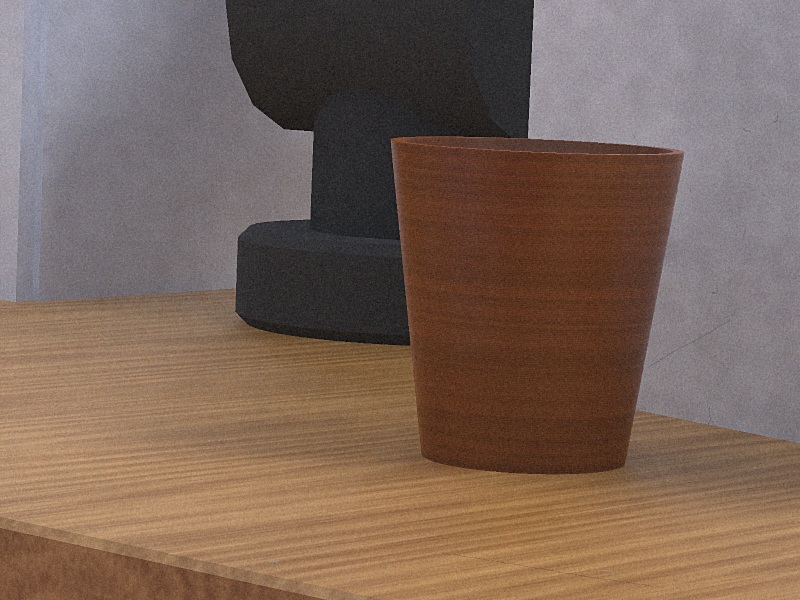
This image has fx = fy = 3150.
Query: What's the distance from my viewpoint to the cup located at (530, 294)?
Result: That's 80cm.
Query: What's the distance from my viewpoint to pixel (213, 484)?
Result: That's 77cm.
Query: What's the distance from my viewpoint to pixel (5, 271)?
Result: That's 119cm.
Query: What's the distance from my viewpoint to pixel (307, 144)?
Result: That's 131cm.
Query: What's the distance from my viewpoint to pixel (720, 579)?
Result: That's 67cm.
